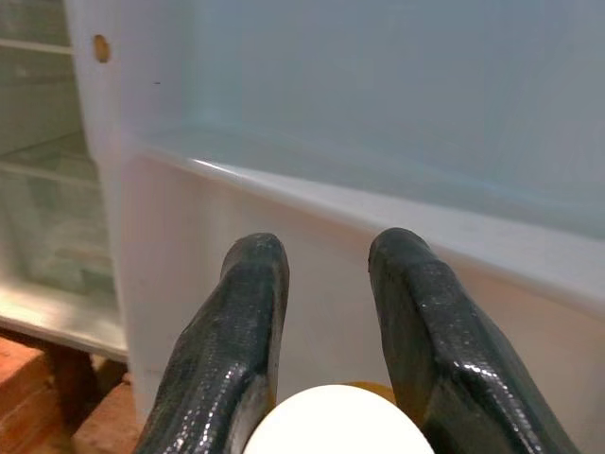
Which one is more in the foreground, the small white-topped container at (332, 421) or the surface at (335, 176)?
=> The small white-topped container at (332, 421)
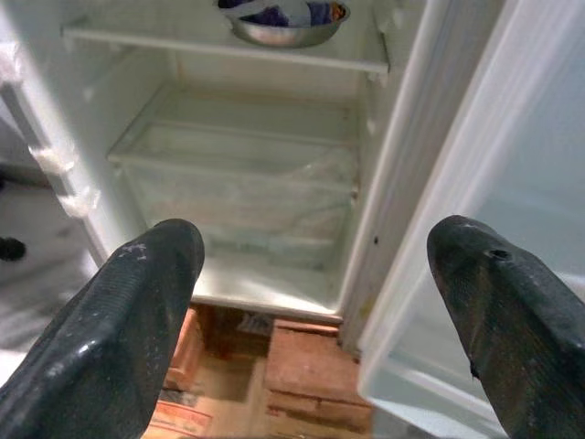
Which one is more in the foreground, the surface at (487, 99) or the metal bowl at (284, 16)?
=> The surface at (487, 99)
